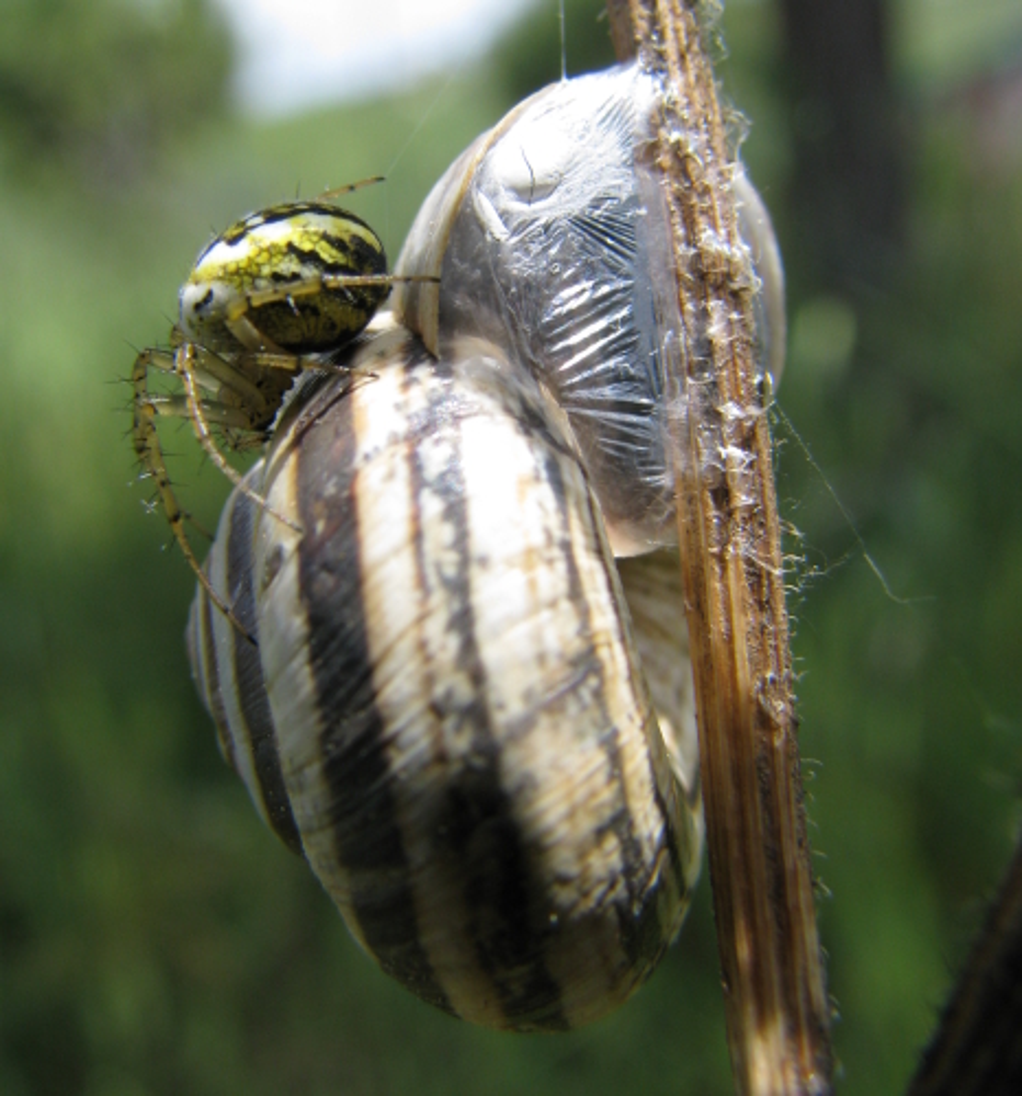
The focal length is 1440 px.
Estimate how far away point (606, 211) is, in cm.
3.0
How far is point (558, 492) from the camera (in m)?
0.028
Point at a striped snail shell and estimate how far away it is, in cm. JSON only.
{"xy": [485, 581], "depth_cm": 2.7}
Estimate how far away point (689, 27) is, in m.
0.030
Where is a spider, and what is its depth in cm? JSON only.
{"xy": [255, 336], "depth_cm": 3.2}
